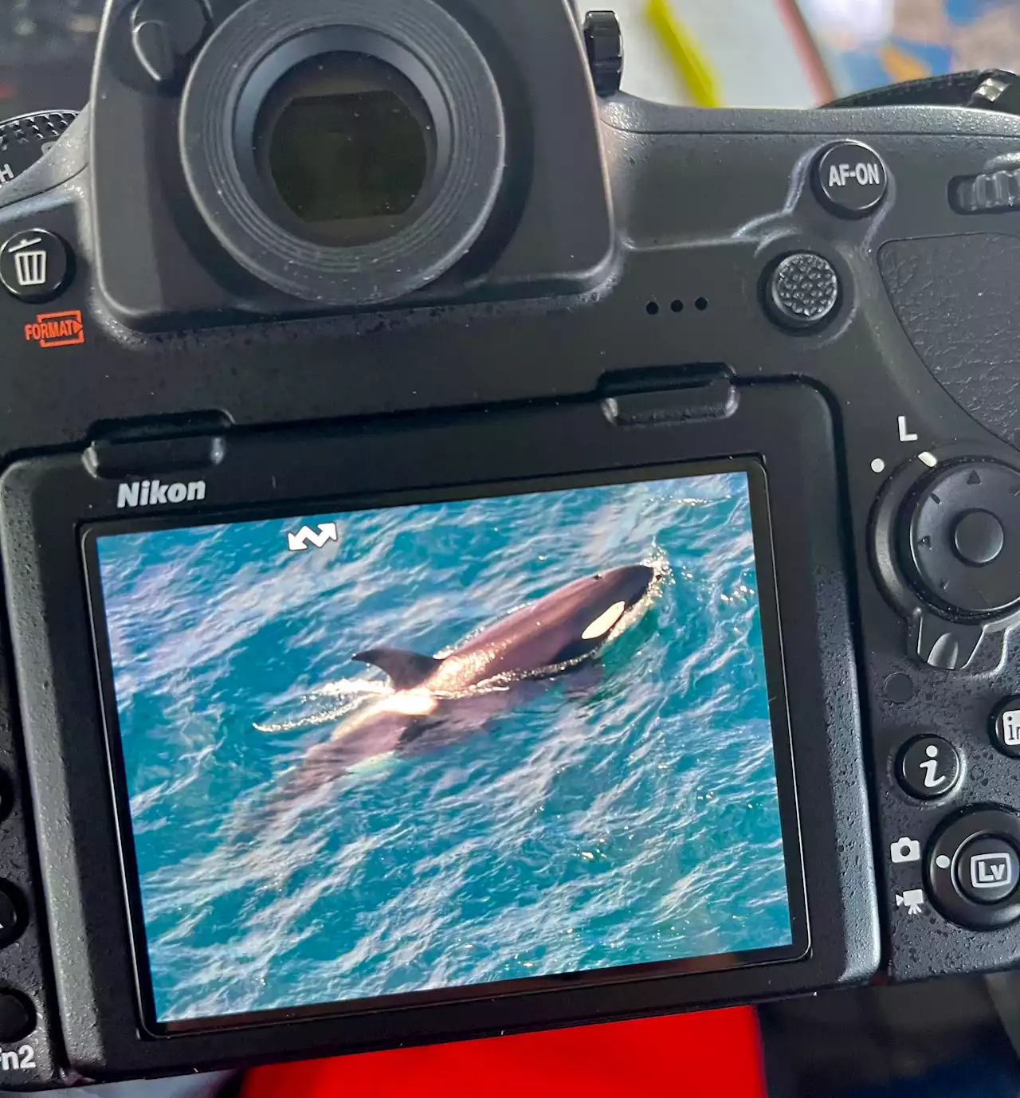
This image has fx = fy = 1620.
Estimate the physical length of the screen hinge at (157, 446) from the picture.
-> 14 mm
what is distance of the screen hinge at (157, 446) to the camera
A) 238 mm B) 158 mm
-> B
